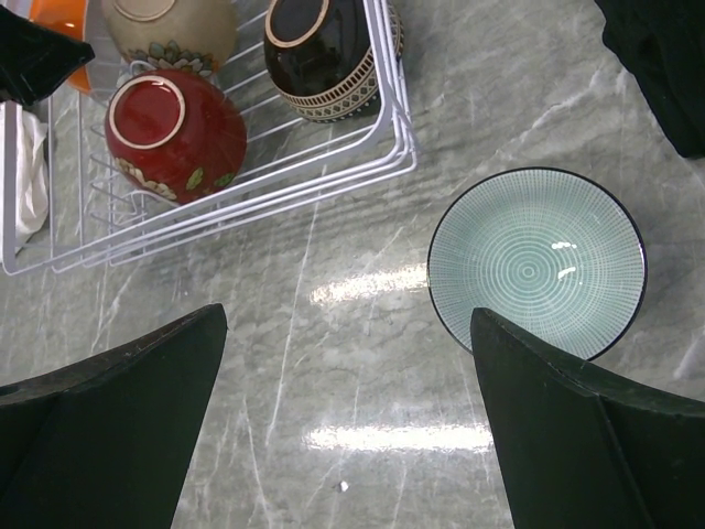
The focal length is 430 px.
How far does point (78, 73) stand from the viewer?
0.405 m

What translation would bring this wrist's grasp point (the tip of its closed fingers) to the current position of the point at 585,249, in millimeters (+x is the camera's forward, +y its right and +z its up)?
(95, 133, 26)

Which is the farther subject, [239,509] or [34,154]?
[34,154]

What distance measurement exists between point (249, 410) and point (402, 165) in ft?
0.839

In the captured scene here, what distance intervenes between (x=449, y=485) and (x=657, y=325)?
171 mm

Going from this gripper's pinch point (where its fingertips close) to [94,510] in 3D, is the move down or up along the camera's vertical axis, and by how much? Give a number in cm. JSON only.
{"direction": "down", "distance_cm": 2.9}

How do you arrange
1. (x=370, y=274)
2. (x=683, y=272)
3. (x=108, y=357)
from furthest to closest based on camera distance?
(x=370, y=274) → (x=683, y=272) → (x=108, y=357)

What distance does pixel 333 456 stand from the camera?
0.349 m

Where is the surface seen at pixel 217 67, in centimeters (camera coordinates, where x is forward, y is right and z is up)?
(40.5, -13.5, 18.3)

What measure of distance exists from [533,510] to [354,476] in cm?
27.3

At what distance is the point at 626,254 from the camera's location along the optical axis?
0.217 metres

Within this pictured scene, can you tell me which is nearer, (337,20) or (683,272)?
(683,272)

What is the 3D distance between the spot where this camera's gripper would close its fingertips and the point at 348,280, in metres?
0.207

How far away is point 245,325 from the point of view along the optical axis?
40.5 centimetres

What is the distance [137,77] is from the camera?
0.333m

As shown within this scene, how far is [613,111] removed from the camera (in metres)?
0.273

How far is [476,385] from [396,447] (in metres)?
0.080

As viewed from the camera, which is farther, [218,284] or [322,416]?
[218,284]

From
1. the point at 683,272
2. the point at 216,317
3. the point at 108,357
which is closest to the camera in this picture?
the point at 108,357

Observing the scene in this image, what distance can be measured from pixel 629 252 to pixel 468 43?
7.89 inches

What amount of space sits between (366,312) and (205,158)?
17.9 cm

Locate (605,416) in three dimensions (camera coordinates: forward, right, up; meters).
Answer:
(0.066, 0.037, -0.024)

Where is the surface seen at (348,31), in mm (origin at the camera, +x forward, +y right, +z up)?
(292, -8, 157)

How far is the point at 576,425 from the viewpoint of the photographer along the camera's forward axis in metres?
0.075

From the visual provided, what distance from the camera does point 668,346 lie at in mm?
249

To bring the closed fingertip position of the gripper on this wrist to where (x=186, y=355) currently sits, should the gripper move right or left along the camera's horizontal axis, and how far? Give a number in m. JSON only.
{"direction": "left", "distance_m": 0.043}

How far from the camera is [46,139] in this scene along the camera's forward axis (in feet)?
1.993
